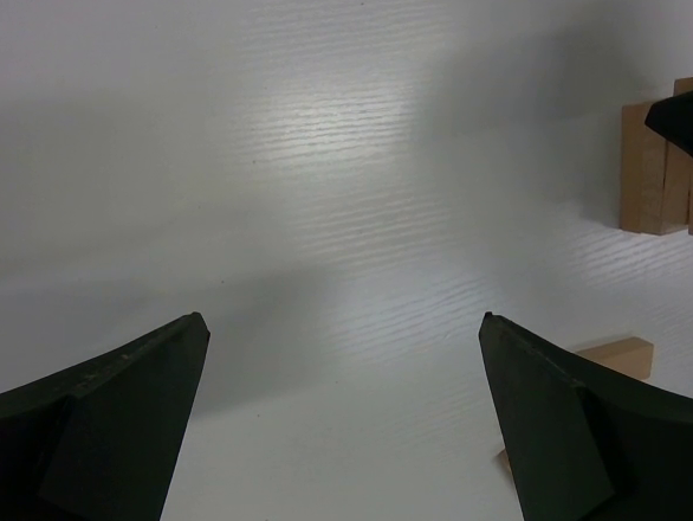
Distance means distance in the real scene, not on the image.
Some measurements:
the spot at pixel x=431, y=69 → the spot at pixel x=77, y=271 length: 7 in.
estimated 3D distance, the spot at pixel x=434, y=457 to the spot at pixel x=593, y=458: 9 in.
range to the spot at pixel x=593, y=458: 3 in.
depth order the spot at pixel x=589, y=235 vs the spot at pixel x=64, y=190 - farther: The spot at pixel x=589, y=235.
viewer distance to the spot at pixel x=77, y=271: 8 in.
far object the spot at pixel x=436, y=387 vs the spot at pixel x=431, y=69: The spot at pixel x=436, y=387.
the spot at pixel x=436, y=387 ↔ the spot at pixel x=64, y=190 distance: 8 in.
the spot at pixel x=434, y=457 observed depth: 11 in.
